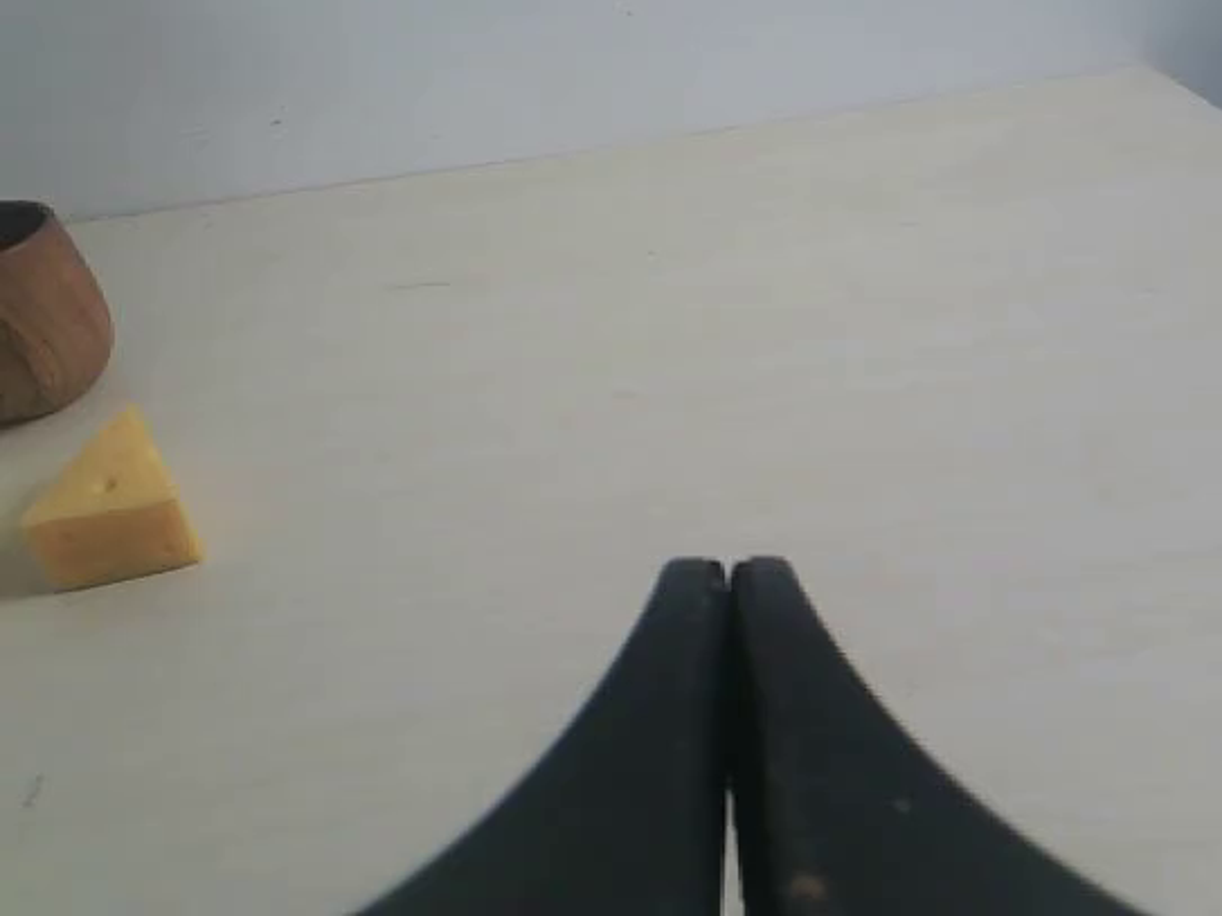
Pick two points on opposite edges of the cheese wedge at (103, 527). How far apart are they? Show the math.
True size ≈ 4.7 cm
Endpoints: (73, 458), (127, 579)
Size in pixels = √((127 − 73)² + (579 − 458)²) = 133 px
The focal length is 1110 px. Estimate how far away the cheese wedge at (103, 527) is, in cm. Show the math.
Distance from the camera = focal length × true size ÷ size in pixels = 1110 × 4.7 ÷ 133 = 39.2 cm
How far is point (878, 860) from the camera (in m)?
0.07
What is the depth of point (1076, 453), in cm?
40.8
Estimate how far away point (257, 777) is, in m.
0.32
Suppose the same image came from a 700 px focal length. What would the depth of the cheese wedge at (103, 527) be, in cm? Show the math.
Distance from the camera = focal length × true size ÷ size in pixels = 700 × 4.7 ÷ 133 = 24.7 cm
